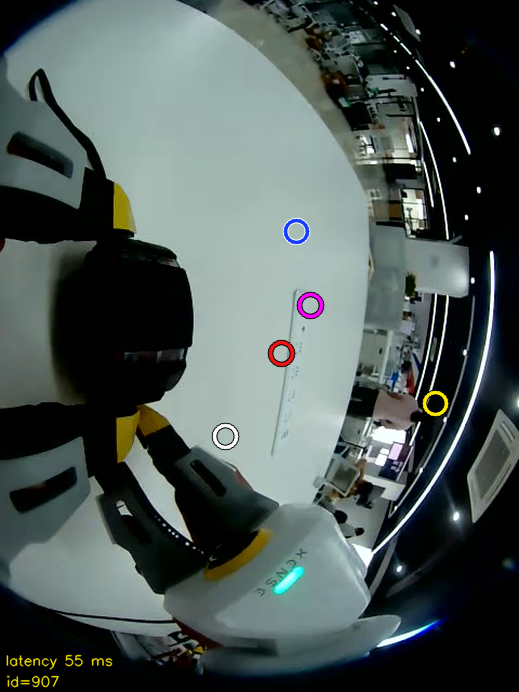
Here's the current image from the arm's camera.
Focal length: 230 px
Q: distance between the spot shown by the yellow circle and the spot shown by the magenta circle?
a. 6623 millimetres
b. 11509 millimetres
a
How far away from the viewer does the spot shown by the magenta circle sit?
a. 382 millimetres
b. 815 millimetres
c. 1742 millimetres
a
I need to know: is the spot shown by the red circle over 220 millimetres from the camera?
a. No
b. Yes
b
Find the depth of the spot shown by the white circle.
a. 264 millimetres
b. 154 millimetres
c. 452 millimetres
a
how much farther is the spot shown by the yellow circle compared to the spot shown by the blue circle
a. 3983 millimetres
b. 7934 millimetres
a
